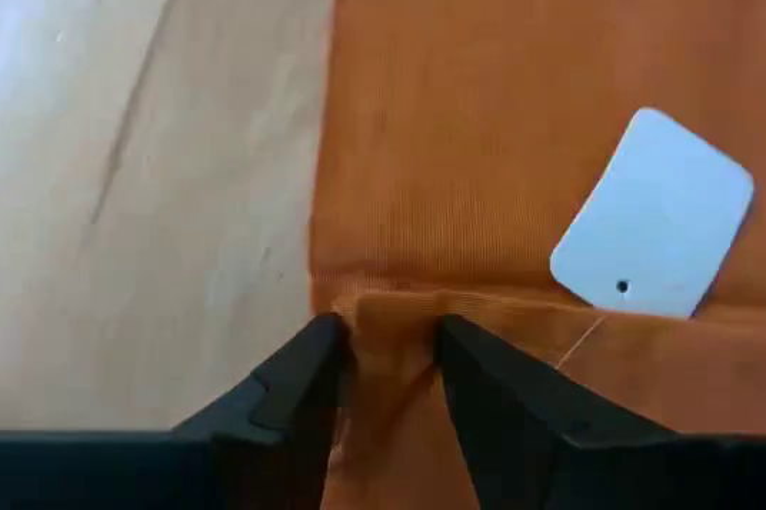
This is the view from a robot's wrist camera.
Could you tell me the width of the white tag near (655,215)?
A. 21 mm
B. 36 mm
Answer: B
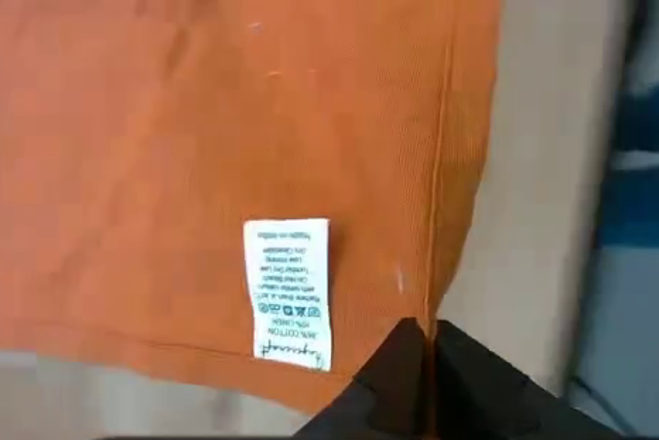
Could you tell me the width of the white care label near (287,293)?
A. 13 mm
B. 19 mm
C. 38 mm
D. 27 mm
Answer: C
